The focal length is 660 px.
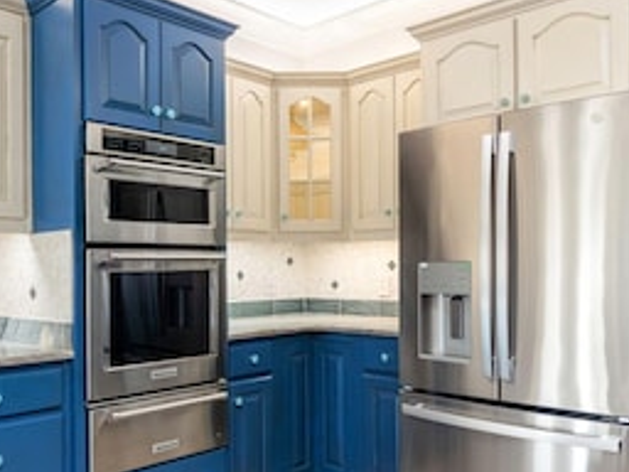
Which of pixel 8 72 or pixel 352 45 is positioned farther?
pixel 352 45

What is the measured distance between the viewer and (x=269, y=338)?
343cm

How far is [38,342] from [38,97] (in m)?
1.04

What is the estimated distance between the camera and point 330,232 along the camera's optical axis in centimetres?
400

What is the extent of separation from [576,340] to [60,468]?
202 cm

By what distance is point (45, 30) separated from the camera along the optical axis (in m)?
2.78

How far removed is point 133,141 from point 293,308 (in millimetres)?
1990

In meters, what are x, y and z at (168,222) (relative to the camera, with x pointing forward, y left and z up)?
(2.88, 0.65, 0.05)

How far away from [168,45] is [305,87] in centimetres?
127

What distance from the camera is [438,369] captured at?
9.07 ft

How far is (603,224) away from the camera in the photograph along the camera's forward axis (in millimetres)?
2410

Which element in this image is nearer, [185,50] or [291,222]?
[185,50]

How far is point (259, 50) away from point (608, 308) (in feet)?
9.42

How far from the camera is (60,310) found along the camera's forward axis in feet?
8.60

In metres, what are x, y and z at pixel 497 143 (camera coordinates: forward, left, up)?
(2.64, -0.69, 0.34)

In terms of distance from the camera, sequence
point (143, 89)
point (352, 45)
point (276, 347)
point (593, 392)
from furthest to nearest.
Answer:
point (352, 45), point (276, 347), point (143, 89), point (593, 392)

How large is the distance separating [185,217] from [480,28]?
1.52 metres

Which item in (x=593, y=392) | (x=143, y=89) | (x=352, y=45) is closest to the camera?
(x=593, y=392)

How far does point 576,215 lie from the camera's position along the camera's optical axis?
8.09ft

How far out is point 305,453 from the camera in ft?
11.9

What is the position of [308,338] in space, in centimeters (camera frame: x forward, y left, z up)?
(368, 5, -58)

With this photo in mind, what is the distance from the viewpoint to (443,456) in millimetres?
2748
